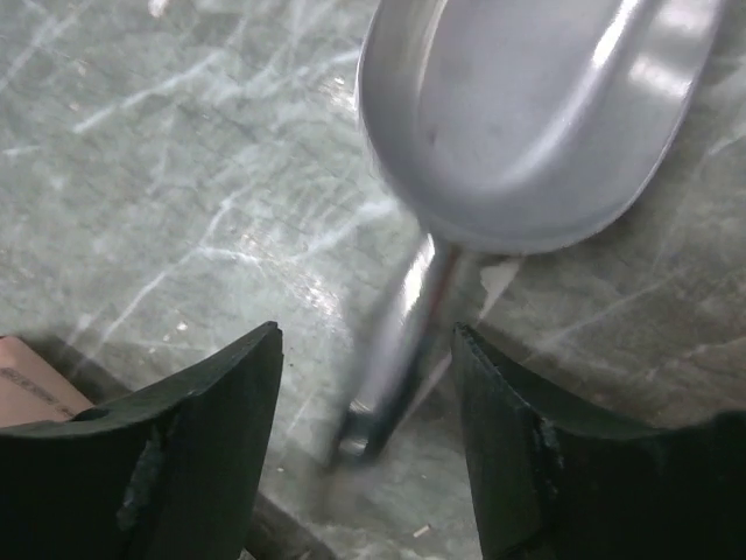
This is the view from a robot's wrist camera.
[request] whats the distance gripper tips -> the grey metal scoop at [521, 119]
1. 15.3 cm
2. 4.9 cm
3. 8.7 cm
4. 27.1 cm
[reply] 3
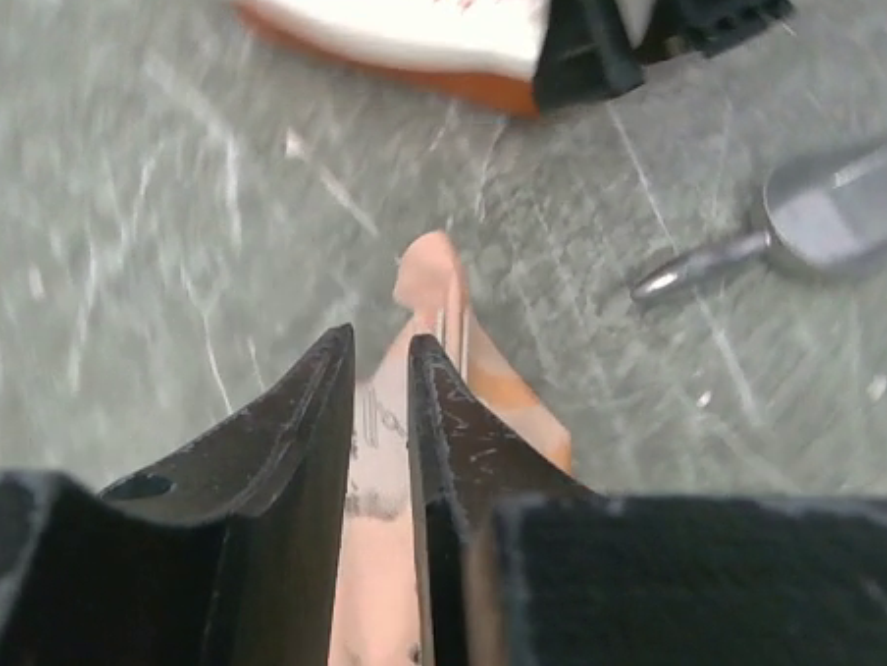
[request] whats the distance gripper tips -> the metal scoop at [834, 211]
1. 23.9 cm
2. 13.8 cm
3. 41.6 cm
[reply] 3
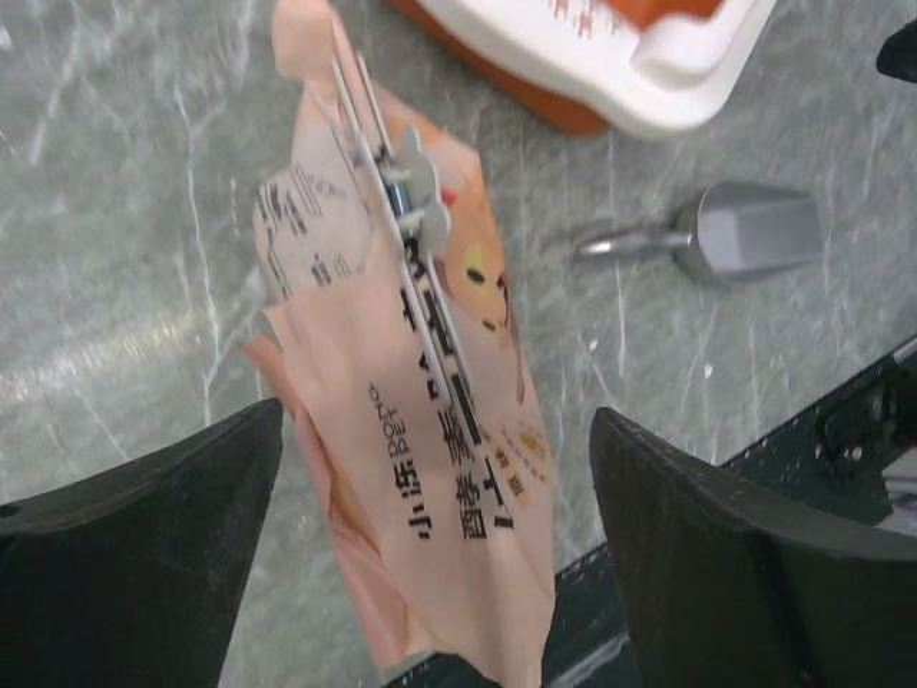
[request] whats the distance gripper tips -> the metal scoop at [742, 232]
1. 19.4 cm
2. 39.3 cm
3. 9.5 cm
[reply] 2
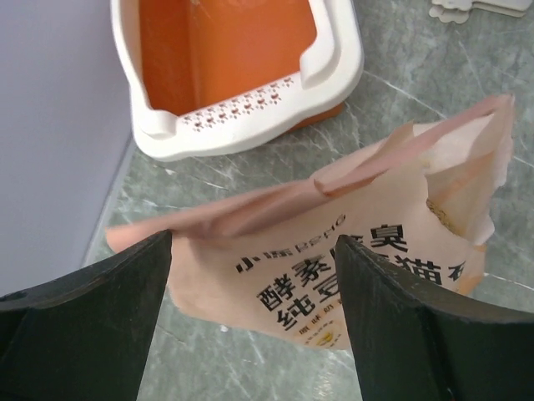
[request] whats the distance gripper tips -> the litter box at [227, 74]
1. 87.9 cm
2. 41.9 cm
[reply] 2
